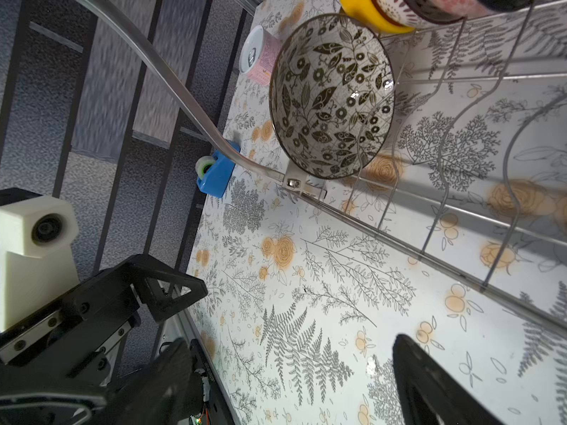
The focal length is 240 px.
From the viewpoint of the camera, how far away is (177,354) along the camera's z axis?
0.087 m

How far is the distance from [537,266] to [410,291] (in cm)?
8.4

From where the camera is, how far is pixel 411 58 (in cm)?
24.5

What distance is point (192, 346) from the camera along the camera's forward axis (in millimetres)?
503

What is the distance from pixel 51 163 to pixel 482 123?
2.245 feet

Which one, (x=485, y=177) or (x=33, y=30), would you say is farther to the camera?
(x=33, y=30)

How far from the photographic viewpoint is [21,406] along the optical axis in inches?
4.99

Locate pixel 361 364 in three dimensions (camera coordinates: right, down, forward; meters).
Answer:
(0.076, 0.138, 0.227)

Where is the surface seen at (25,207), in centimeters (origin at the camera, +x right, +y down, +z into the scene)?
(-16.5, -0.3, 15.6)

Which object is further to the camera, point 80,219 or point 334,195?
point 80,219

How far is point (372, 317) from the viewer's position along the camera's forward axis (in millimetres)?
228

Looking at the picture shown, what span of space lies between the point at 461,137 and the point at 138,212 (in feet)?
2.106

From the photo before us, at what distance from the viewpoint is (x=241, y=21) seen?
0.626 meters

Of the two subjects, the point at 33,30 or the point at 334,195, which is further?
the point at 33,30

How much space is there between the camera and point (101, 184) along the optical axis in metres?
0.535

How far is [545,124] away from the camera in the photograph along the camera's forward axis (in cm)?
15.9

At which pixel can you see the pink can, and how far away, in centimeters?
(262, 55), 39.0 centimeters

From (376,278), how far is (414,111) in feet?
0.519
